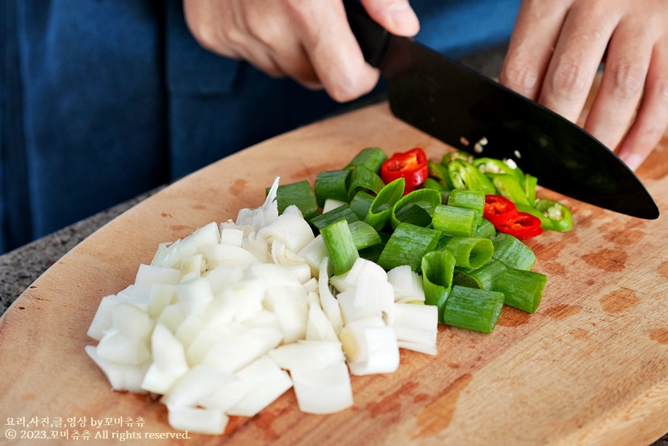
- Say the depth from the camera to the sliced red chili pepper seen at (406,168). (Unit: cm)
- 44.6 cm.
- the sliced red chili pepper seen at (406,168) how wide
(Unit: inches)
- 0.7 in.
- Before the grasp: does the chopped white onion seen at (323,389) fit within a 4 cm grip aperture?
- Yes.
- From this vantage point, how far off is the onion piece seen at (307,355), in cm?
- 34.2 cm.
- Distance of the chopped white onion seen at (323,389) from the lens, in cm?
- 33.6 cm.
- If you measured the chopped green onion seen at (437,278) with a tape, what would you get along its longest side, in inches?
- 1.1 in.
